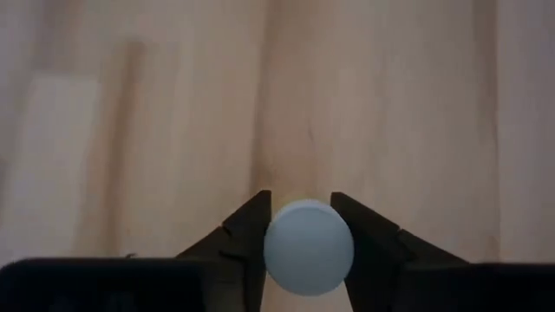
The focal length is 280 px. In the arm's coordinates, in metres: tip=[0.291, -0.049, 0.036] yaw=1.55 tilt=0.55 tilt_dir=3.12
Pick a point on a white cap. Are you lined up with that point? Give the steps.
White cap: pixel (270, 238)
Where the gripper would land: (305, 207)
Error right in the picture ≈ -0.012 m
Error up in the picture ≈ -0.009 m
Picture right, in the arm's axes = (cos(yaw), sin(yaw)) = (cos(1.55), sin(1.55)) = (0.021, 1.000)
Picture up, in the arm's axes = (-sin(yaw), cos(yaw)) = (-1.000, 0.021)
Move = error right * picture right + error up * picture up = -0.012 * (0.021, 1.000) + (-0.009) * (-1.000, 0.021) = (0.009, -0.012) m
New position = tip + move = (0.291, -0.049) + (0.009, -0.012) = (0.300, -0.061) m
Distance to move = sqrt(0.009^2 + (-0.012)^2) = 0.015 m
Lined up (within 0.02 m)? 0.015 < 0.02, so yes
